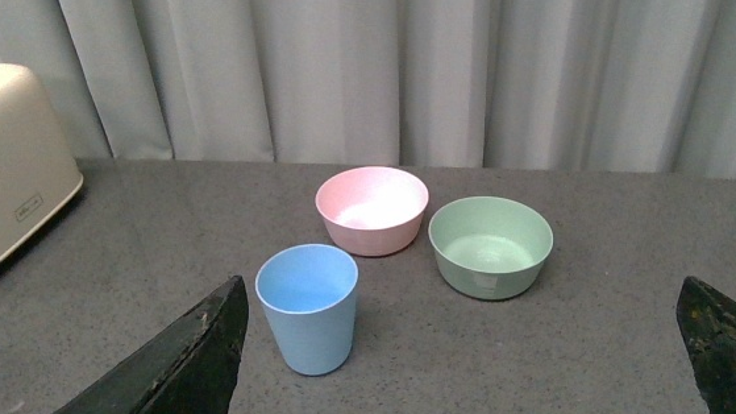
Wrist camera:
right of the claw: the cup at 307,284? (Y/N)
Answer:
N
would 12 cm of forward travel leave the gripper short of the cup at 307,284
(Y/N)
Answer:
Y
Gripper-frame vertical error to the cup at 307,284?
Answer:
23.4 cm down
